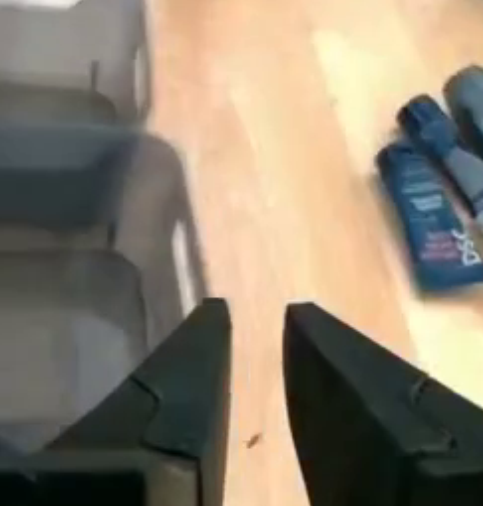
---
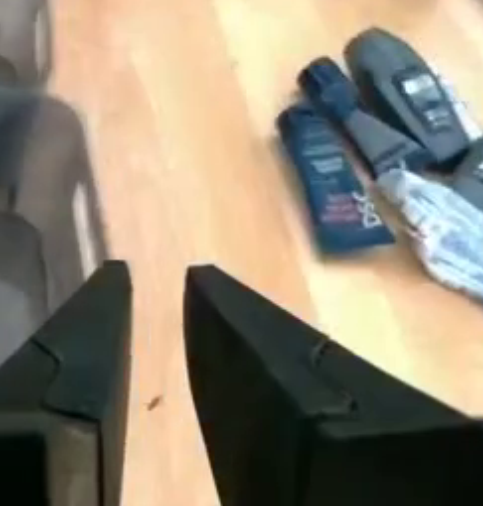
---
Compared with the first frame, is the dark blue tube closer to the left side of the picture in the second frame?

Yes

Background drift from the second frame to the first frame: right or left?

Right

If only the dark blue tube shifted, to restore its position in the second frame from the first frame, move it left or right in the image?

Left

